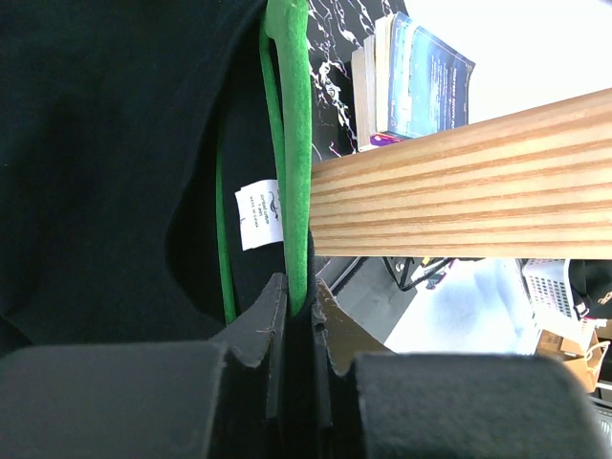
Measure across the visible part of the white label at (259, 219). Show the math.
Actual span ≈ 3.2 cm
Edges: (255, 181), (263, 245)
Span in the image = √((263 - 255)² + (245 - 181)²) = 64 px
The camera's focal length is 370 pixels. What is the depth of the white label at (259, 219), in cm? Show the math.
Distance from the camera = focal length · actual span / span in the image = 370 · 3.2 / 64 = 18.5 cm
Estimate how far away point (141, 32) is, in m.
0.27
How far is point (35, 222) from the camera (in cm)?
23.5
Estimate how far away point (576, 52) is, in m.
0.60
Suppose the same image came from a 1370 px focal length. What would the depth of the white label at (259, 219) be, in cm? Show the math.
Distance from the camera = focal length · actual span / span in the image = 1370 · 3.2 / 64 = 68.5 cm
